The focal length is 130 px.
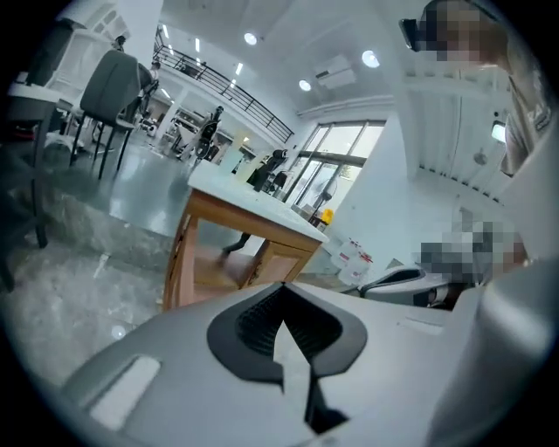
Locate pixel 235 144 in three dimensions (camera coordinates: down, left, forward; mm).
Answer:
(-320, 197, 484)

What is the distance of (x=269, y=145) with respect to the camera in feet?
19.209

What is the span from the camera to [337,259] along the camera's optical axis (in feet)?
6.954

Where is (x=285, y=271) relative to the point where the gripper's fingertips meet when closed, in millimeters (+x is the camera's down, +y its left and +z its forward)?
(177, -3, 474)

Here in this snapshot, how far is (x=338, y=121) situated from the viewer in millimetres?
4499

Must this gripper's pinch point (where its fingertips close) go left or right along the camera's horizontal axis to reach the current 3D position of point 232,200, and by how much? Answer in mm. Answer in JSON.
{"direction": "left", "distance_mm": 127}

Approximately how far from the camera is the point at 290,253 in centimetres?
53.4

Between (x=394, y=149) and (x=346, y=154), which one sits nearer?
(x=394, y=149)

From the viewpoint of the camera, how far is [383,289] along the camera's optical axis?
0.117 metres

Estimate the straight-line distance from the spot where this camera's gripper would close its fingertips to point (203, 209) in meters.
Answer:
0.281

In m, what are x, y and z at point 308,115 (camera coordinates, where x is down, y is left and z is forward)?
(-5.037, -1.233, 5.205)

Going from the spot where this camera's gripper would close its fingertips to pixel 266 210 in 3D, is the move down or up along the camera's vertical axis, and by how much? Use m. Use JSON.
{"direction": "up", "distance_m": 0.083}

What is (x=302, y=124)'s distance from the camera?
18.717ft

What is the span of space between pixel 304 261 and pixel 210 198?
0.497 meters

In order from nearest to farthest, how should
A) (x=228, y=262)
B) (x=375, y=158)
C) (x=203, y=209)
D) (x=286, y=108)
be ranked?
(x=203, y=209) < (x=228, y=262) < (x=375, y=158) < (x=286, y=108)

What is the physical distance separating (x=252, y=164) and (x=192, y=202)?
411 mm

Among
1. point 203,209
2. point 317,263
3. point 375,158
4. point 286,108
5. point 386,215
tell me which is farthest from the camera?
point 286,108

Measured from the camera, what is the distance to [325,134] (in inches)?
187.26

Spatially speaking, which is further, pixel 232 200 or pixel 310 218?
pixel 310 218

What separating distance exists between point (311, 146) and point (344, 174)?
2466mm

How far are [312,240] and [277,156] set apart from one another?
1702 mm

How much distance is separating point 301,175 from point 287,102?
387.1 centimetres

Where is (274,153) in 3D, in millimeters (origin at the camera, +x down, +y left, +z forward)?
(-1082, 128, 1944)

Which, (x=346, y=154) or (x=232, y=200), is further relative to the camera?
(x=346, y=154)

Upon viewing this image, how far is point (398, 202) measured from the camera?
2.189 meters

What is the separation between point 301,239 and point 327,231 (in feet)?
8.991

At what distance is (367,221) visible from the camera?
8.484 ft
